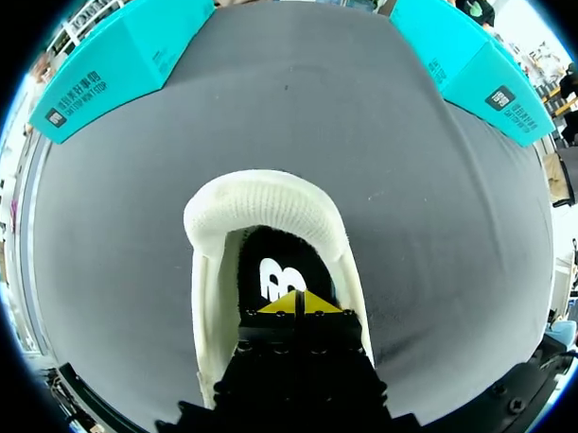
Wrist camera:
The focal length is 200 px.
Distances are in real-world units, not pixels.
The distance of point x=186, y=360 from point x=411, y=159 is about 0.307 m.
In camera coordinates, point x=412, y=221 has a depth of 0.162 m.
Going straight from point x=384, y=294 to point x=293, y=136 covers 0.166 m.
Point x=293, y=136 is at a depth of 0.175 m.
Along the camera's viewing axis, point x=411, y=159 is 0.173 m out.
From the lens, point x=384, y=294 is about 0.152 m away.
Measured in 3D, the distance from point x=304, y=147 to point x=412, y=221 is 0.124 m.
Along the camera's viewing axis, point x=304, y=147 is 0.173 m out.
